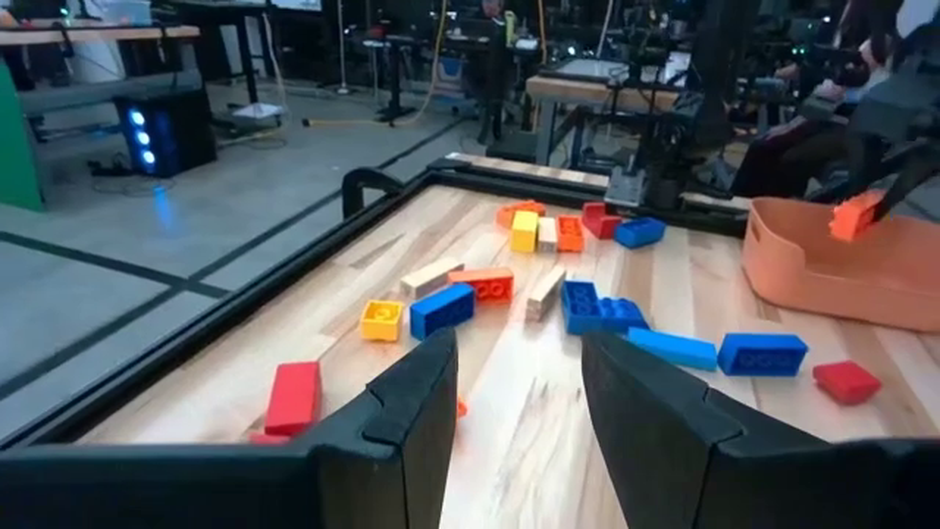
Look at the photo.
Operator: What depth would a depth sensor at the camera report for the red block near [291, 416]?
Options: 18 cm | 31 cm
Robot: 31 cm
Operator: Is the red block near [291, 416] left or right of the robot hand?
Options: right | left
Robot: left
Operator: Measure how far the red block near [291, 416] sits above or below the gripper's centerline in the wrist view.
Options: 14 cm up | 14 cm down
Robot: 14 cm down
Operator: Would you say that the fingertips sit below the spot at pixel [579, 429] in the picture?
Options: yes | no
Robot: no
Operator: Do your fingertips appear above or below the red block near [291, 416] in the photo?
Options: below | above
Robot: above
